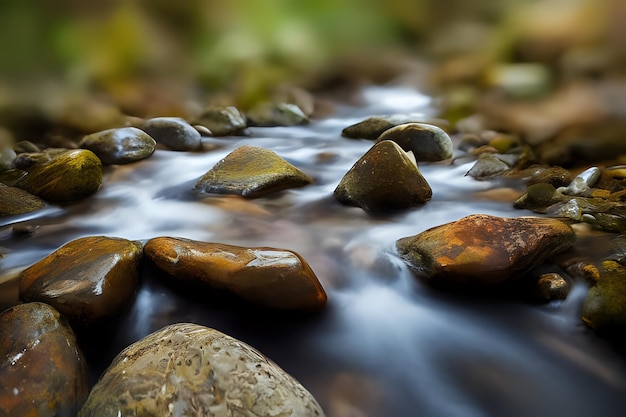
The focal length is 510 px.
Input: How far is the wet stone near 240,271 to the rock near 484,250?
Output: 0.329 m
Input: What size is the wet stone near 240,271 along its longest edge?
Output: 0.243 m
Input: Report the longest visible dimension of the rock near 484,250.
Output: 0.237 m
